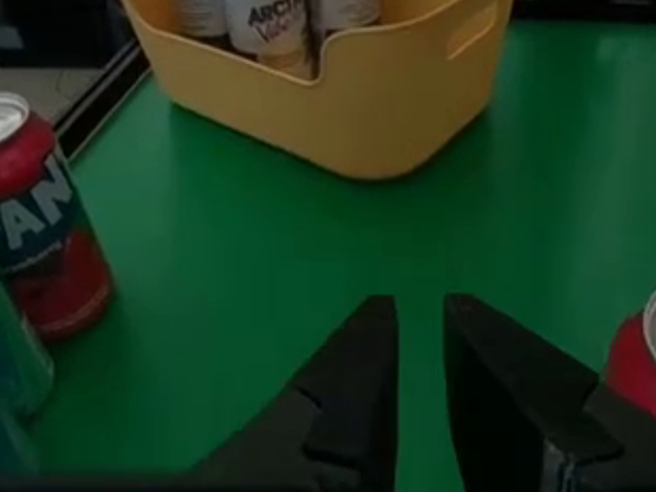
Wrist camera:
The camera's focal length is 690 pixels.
**Question:** Compare the depth of the point at 470,128 and the point at 533,13. Which is farther?
(A) the point at 470,128
(B) the point at 533,13
**Answer:** (B) the point at 533,13

**Question:** The point at 122,278 — depth?
(A) 41.1 centimetres
(B) 80.2 centimetres
**Answer:** (A) 41.1 centimetres

**Question:** How far into the scene is the point at 102,297, counting from the camera?
(A) 14.4 centimetres
(B) 8.8 centimetres
(C) 38.4 centimetres
(D) 23.5 centimetres
**Answer:** (C) 38.4 centimetres

